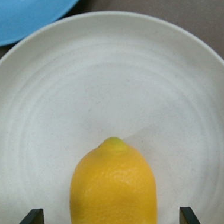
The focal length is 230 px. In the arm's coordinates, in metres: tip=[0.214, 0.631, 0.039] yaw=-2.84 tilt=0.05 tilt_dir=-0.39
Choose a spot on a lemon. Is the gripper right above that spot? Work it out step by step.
Lemon: pixel (113, 202)
Going straight down, the gripper lands at: (112, 211)
Offset right in the picture: about 0.004 m
Offset up in the picture: about 0.015 m
Picture right, in the arm's axes = (cos(yaw), sin(yaw)) = (cos(-2.84), sin(-2.84)) = (-0.955, -0.297)
Picture up, in the arm's axes = (-sin(yaw), cos(yaw)) = (0.297, -0.955)
Move = offset right * picture right + offset up * picture up = 0.004 * (-0.955, -0.297) + 0.015 * (0.297, -0.955) = (0.001, -0.016) m
Target = tip + move = (0.214, 0.631) + (0.001, -0.016) = (0.215, 0.615) m
Distance to move = sqrt(0.001^2 + (-0.016)^2) = 0.016 m
Lined up (within 0.02 m)? 0.016 < 0.02, so yes
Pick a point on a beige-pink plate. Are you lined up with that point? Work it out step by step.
Beige-pink plate: pixel (184, 97)
Going straight down, the gripper lands at: (112, 211)
Offset right in the picture: about 0.056 m
Offset up in the picture: about 0.082 m
Picture right, in the arm's axes = (cos(yaw), sin(yaw)) = (cos(-2.84), sin(-2.84)) = (-0.955, -0.297)
Picture up, in the arm's axes = (-sin(yaw), cos(yaw)) = (0.297, -0.955)
Move = offset right * picture right + offset up * picture up = 0.056 * (-0.955, -0.297) + 0.082 * (0.297, -0.955) = (-0.029, -0.095) m
Target = tip + move = (0.214, 0.631) + (-0.029, -0.095) = (0.185, 0.536) m
Distance to move = sqrt((-0.029)^2 + (-0.095)^2) = 0.099 m
Lined up (within 0.02 m)? 0.099 >= 0.02, so no
